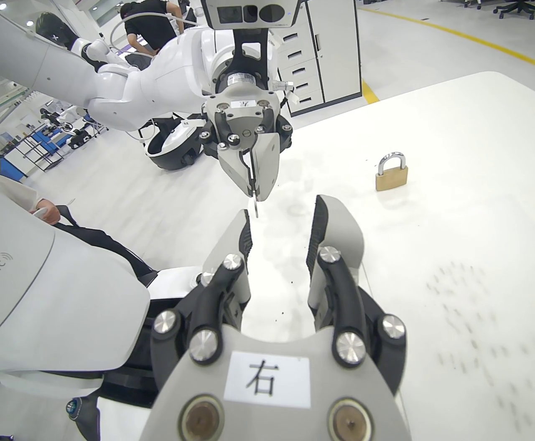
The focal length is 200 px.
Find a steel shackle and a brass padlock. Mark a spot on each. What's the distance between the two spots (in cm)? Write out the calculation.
Steel shackle: at (394, 153), depth ≈ 26.9 cm
Brass padlock: at (391, 178), depth ≈ 29.3 cm
Offset across the image ≈ 3.1 cm
Depth offset = 29.3 - 26.9 = 2.4 cm
Straight-line distance = sqrt(offset across the image^2 + depth offset^2) = sqrt(3.1^2 + 2.4^2) = 3.9 cm
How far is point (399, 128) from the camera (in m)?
0.386
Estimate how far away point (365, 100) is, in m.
2.027
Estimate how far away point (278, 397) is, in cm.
4.7
